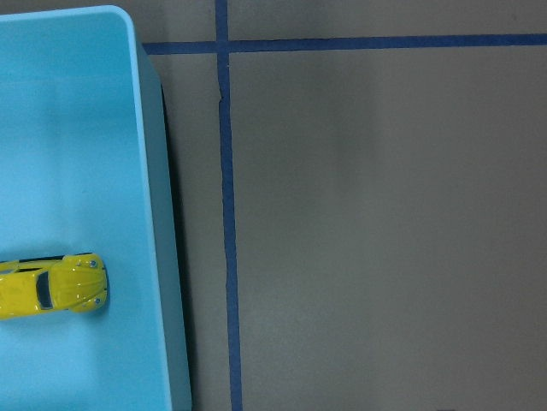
Locate any bin wall and estimate the distance from the camera (cm).
[167, 282], 28.3 centimetres

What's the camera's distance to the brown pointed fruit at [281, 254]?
The camera can't see the brown pointed fruit from here.

